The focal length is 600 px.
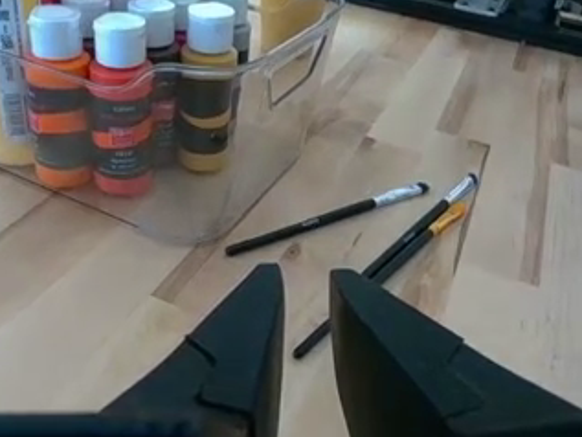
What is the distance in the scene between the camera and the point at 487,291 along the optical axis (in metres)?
0.329

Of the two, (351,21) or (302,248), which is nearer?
(302,248)

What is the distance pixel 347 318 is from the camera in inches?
3.61

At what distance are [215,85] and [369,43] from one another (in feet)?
1.202

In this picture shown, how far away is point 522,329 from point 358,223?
0.107 metres

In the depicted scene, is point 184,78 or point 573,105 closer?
point 184,78

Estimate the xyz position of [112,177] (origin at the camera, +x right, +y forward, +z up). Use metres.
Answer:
(-0.105, 0.341, 0.024)

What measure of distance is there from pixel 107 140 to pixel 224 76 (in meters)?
0.081

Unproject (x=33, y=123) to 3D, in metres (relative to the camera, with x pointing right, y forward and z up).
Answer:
(-0.146, 0.324, 0.053)

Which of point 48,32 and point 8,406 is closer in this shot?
point 8,406

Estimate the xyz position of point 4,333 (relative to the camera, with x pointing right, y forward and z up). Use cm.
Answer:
(-12.6, 25.5, -5.0)

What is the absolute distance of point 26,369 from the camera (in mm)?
242

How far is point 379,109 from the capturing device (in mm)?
502

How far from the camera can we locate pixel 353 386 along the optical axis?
0.301 feet

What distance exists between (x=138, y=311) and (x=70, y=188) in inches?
4.53

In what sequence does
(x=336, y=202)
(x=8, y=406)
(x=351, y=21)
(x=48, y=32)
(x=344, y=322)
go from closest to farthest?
1. (x=344, y=322)
2. (x=8, y=406)
3. (x=48, y=32)
4. (x=336, y=202)
5. (x=351, y=21)

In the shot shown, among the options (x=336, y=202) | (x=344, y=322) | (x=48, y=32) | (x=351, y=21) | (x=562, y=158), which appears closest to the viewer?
(x=344, y=322)

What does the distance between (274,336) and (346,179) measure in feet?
1.079

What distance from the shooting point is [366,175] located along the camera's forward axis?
0.411 metres

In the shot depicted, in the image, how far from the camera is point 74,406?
0.760 ft

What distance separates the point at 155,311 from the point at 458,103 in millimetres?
360

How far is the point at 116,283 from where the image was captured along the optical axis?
284 mm

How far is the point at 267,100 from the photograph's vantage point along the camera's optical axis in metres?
0.350
